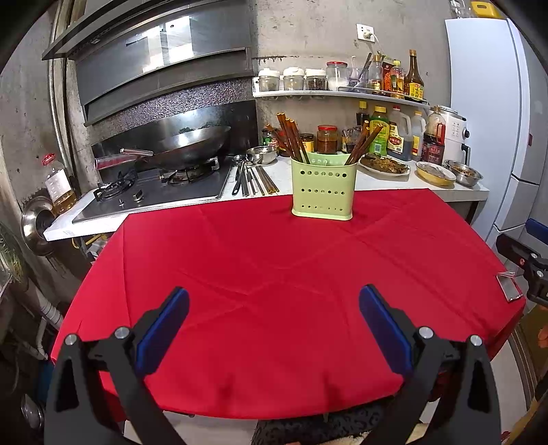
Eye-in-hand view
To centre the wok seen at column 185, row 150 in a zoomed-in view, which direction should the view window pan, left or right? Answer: left
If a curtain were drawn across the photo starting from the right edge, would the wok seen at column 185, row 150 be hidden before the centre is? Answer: no
